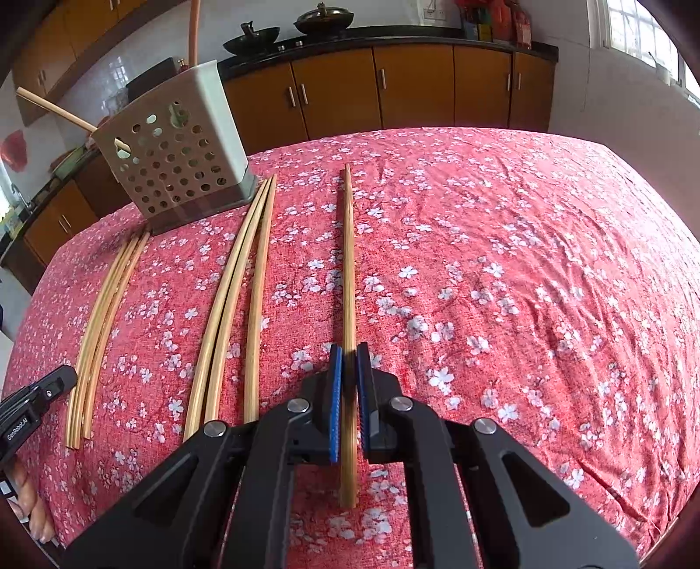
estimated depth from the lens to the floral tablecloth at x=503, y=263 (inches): 6.0
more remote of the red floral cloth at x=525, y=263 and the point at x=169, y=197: point at x=169, y=197
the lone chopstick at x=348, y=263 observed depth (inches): 6.5
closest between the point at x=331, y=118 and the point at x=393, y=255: point at x=393, y=255
